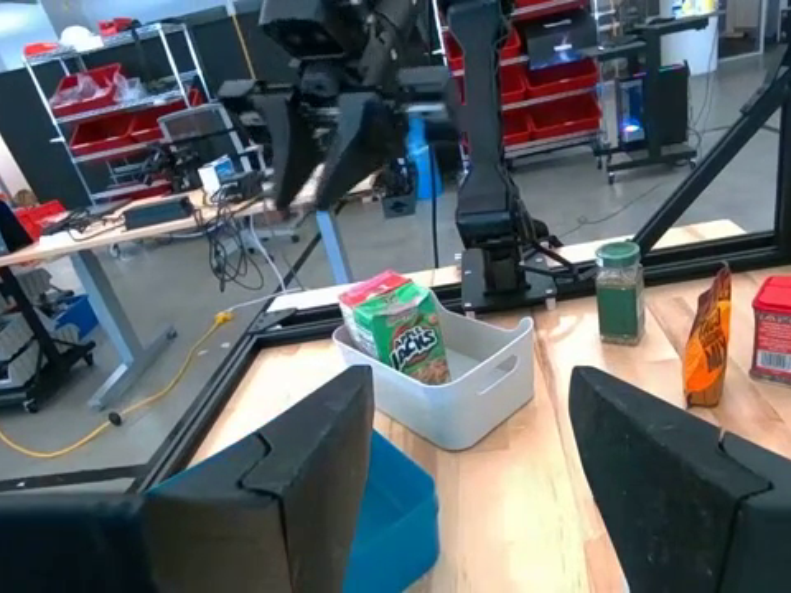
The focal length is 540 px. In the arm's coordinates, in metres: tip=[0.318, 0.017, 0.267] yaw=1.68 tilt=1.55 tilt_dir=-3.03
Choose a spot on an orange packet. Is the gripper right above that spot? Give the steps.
Orange packet: pixel (706, 356)
Spot straight below the gripper: below the image
Gap right in the image ≈ 0.195 m
Gap up in the image ≈ 0.314 m
Image right, in the arm's axes = (cos(yaw), sin(yaw)) = (cos(1.68), sin(1.68)) = (-0.109, 0.994)
Image up, in the arm's axes = (-sin(yaw), cos(yaw)) = (-0.994, -0.109)
Move = gap right · image right + gap up · image up = 0.195 · (-0.109, 0.994) + 0.314 · (-0.994, -0.109) = (-0.333, 0.160) m
New position = tip + move = (0.318, 0.017) + (-0.333, 0.160) = (-0.015, 0.177) m
Length of the move = √((-0.333)² + 0.160²) = 0.369 m
Lined up (within 0.02 m)? 0.369 ≥ 0.02, so no
